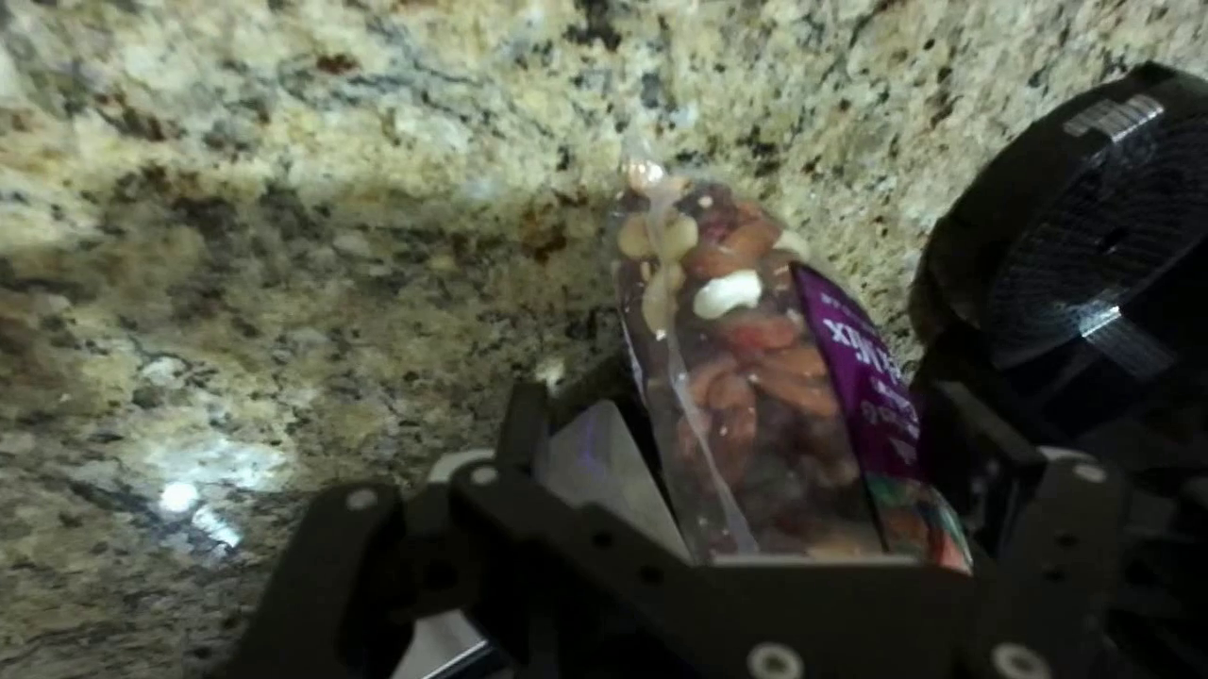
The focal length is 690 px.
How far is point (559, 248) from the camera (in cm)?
22.0
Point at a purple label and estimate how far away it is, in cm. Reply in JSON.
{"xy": [865, 375], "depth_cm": 17.5}
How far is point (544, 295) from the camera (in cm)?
23.0
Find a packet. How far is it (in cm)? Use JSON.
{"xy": [765, 369], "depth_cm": 17.0}
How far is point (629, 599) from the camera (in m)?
0.080
